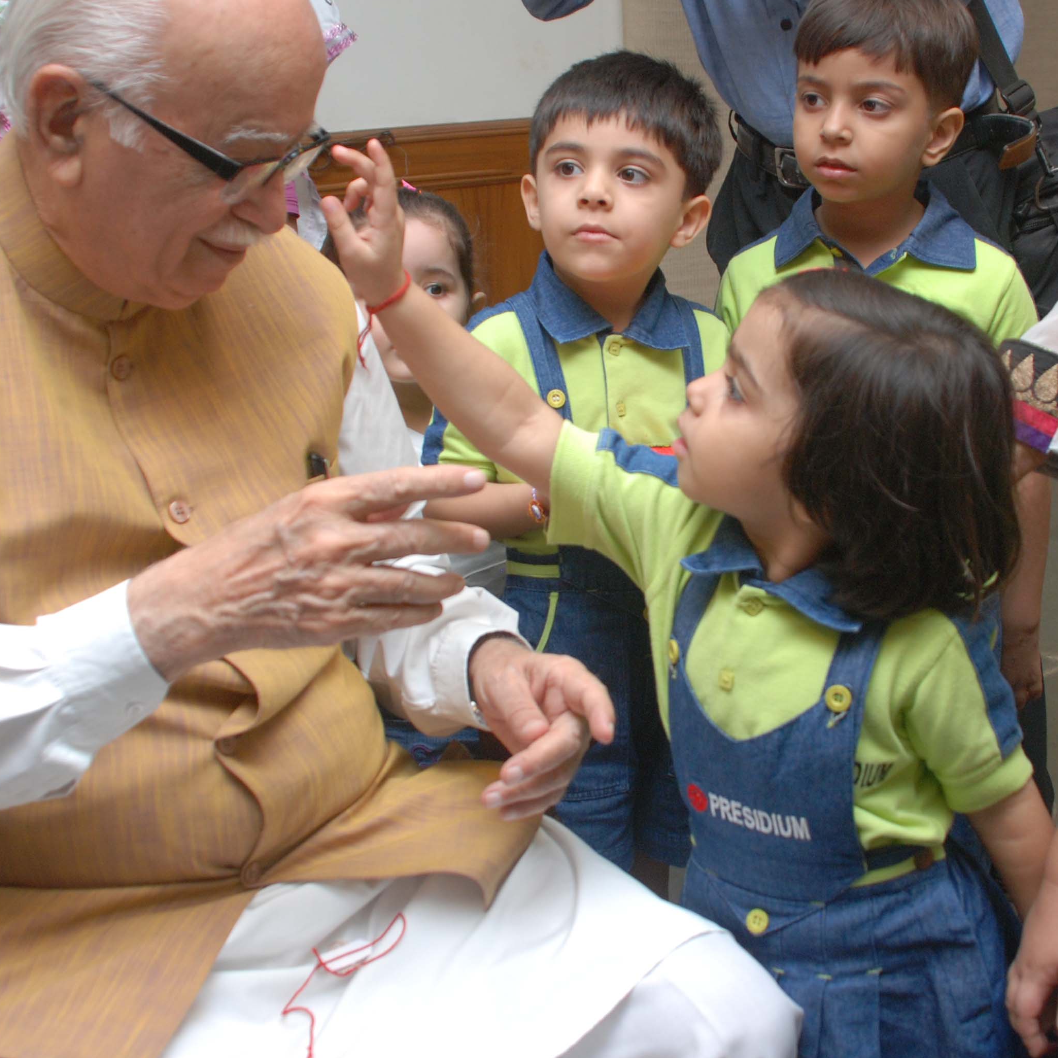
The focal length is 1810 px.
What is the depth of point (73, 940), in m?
1.074
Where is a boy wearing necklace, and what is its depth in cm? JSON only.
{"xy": [902, 222], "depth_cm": 151.8}
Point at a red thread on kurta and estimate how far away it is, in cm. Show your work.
Location: (346, 968)
Opposite edges: (282, 1016), (402, 915)
Size in pixels = √((402 − 282)² + (1016 − 915)²) = 157 px
Physical size ≈ 9.9 cm
Depth = focal length × physical size ÷ size in pixels = 1810 × 9.9 ÷ 157 = 114.1 cm
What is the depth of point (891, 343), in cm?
111.0
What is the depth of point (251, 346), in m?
1.202
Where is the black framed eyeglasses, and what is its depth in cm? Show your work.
Location: (224, 164)
Opposite edges: (86, 80), (302, 172)
Size in pixels = √((302 − 86)² + (172 − 80)²) = 235 px
Physical size ≈ 14.0 cm
Depth = focal length × physical size ÷ size in pixels = 1810 × 14.0 ÷ 235 = 107.8 cm
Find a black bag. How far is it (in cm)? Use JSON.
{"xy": [1052, 170], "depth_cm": 165.0}
